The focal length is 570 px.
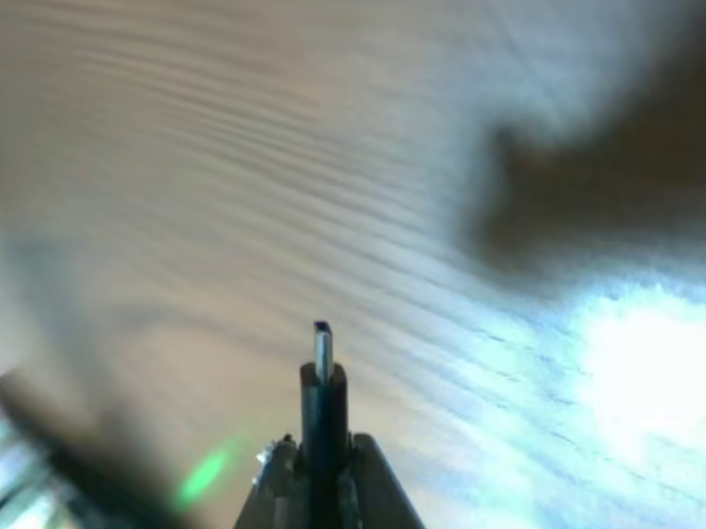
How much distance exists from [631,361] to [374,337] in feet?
0.184

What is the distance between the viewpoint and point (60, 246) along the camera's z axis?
0.225 meters

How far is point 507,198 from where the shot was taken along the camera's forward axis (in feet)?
0.324

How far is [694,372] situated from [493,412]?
0.140ft

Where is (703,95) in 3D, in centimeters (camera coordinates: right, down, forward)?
(4.4, -2.1, 7.6)

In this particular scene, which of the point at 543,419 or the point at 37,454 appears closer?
the point at 543,419

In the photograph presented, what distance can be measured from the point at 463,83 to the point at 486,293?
4.0 cm

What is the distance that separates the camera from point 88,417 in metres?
0.335

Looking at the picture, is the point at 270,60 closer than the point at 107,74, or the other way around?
the point at 270,60

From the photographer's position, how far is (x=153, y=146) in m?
0.151

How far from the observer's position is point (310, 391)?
87mm

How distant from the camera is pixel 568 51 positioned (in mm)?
81

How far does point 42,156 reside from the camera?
7.56 inches

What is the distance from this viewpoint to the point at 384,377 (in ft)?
0.469

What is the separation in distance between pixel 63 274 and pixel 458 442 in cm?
18.5

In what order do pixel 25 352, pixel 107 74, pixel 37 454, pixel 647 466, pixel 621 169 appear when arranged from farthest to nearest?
pixel 37 454, pixel 25 352, pixel 107 74, pixel 647 466, pixel 621 169

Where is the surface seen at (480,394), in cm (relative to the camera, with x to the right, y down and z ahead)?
(2.8, 2.9, 12.7)

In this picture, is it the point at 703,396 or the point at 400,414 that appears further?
the point at 400,414

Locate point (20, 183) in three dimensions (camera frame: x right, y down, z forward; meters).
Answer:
(-0.133, -0.033, 0.216)

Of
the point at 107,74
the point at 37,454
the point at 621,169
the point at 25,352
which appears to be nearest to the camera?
the point at 621,169

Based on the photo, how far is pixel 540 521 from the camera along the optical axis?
137 mm

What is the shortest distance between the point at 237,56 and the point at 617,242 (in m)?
0.080

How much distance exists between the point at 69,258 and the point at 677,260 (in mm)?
214
